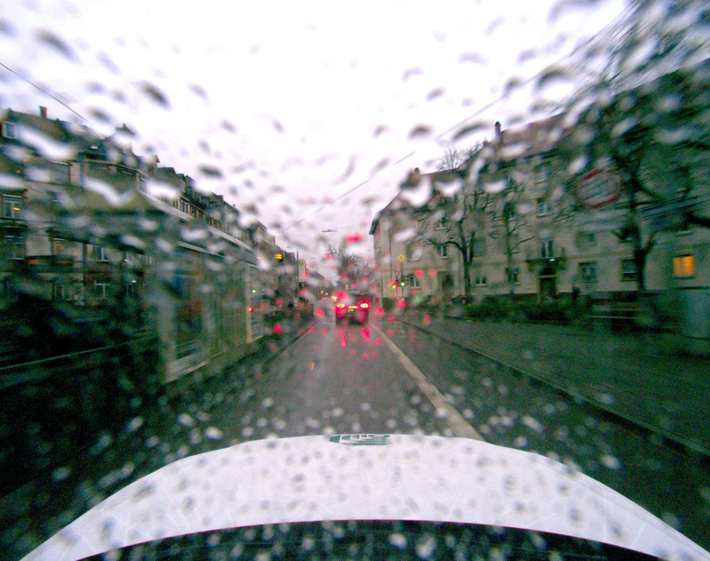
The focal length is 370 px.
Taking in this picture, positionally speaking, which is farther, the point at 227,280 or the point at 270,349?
the point at 270,349

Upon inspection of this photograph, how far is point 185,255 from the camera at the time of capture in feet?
17.0

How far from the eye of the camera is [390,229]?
41.0 metres

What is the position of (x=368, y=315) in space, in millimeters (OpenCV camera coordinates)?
(691, 1858, 19985)

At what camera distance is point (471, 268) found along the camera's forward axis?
3738 centimetres

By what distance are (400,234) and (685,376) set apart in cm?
3554

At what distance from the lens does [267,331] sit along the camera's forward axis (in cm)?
1080

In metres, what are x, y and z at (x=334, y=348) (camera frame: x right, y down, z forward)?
(-0.60, 1.93, 10.67)

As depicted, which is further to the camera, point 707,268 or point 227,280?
point 707,268

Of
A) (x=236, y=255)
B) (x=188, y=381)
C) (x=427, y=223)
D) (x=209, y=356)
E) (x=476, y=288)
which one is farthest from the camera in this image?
(x=427, y=223)

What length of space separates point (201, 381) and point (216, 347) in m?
1.70

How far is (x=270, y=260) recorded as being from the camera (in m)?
14.3

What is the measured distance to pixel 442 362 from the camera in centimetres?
810

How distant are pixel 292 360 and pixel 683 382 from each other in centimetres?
706

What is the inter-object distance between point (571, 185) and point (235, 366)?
22.6 ft

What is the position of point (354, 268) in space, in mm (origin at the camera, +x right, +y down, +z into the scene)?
(-140, -2037, 68978)

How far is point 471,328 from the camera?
14091 millimetres

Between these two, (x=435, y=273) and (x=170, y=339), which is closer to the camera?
(x=170, y=339)

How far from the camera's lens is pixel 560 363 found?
7.10m

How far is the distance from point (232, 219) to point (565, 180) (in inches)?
2847

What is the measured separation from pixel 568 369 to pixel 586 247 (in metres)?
29.5

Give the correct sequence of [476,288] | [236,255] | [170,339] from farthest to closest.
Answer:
[476,288] > [236,255] > [170,339]

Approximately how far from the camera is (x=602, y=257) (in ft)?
99.5
